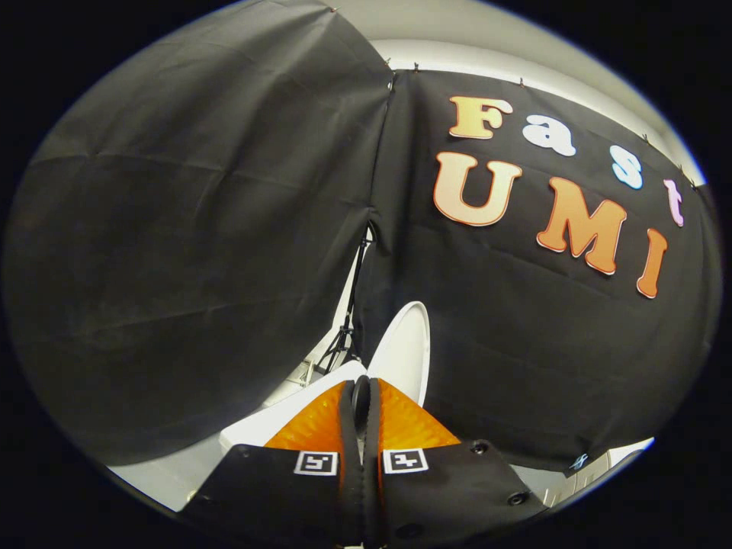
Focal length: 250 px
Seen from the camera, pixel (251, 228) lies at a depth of 73.2 cm.
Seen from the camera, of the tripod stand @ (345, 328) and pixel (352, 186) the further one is the tripod stand @ (345, 328).
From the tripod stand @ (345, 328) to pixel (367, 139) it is 125.9 cm.
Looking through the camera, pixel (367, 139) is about 104.4 cm away.
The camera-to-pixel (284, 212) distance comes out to 82.5 cm.
